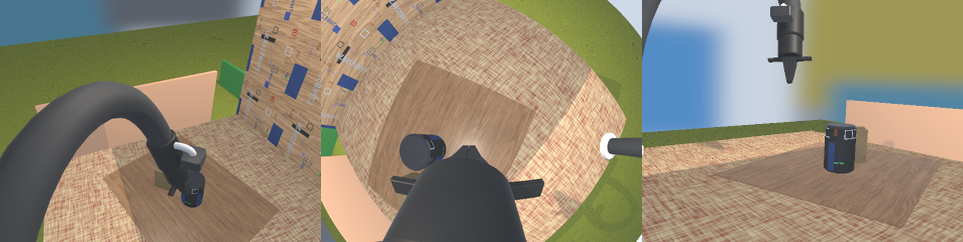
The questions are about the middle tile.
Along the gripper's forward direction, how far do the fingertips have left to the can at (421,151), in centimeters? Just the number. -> 9.1
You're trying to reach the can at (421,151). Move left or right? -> left
